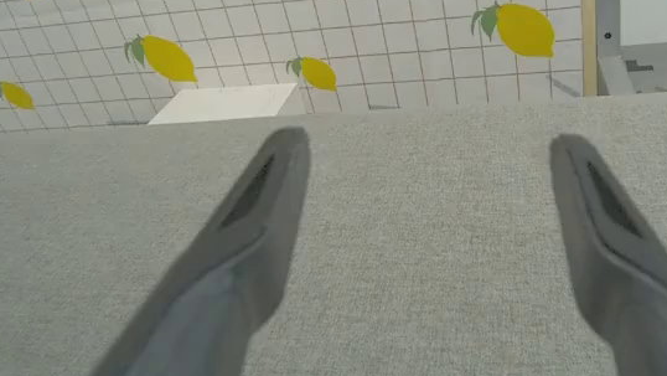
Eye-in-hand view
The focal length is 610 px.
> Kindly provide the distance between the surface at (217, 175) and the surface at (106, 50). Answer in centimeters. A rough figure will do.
The distance is about 79 cm.
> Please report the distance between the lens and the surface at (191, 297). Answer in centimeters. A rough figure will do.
The surface at (191, 297) sits about 8 cm away.
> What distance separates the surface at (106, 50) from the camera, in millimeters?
Approximately 1074 mm.
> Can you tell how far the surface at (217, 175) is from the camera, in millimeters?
Its depth is about 389 mm.
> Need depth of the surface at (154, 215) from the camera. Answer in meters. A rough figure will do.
Looks like 0.36 m.
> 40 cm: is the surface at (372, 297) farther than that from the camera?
no
